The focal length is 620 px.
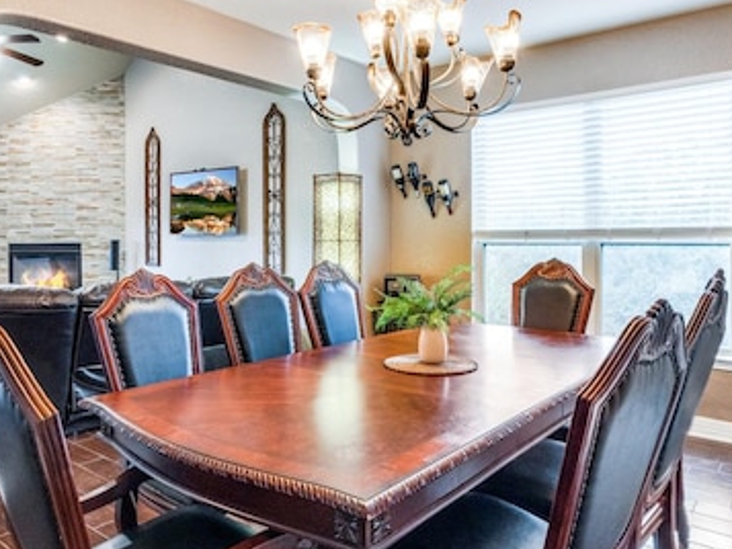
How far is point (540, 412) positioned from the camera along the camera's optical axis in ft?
6.17

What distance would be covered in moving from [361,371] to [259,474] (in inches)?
39.4

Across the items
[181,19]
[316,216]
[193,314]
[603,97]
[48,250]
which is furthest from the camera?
[48,250]

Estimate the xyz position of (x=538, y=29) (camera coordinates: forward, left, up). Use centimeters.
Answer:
(424, -117, 168)

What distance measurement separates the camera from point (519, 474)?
2195 mm

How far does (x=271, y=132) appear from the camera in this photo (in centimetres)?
626

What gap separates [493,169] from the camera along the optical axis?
487 centimetres

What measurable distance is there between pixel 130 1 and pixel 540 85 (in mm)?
2901

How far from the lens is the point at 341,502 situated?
123 centimetres

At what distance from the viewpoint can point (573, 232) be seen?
4.55 meters

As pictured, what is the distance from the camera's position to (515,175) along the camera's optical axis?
4775mm

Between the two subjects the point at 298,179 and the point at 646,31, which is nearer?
the point at 646,31

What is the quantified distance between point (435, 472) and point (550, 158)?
3.68 metres

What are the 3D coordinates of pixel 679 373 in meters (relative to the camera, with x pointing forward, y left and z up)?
(1.56, -0.75, -0.23)

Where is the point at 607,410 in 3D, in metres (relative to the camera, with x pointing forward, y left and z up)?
(1.24, -0.46, -0.26)

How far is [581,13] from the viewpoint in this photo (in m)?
3.95

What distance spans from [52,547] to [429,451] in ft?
2.64

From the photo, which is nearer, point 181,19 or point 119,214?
point 181,19

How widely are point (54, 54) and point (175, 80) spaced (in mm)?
1345

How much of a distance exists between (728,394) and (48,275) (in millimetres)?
7331

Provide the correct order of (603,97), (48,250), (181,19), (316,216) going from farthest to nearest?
(48,250), (316,216), (603,97), (181,19)

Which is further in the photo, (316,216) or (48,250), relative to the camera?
(48,250)

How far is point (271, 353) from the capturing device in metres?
2.81
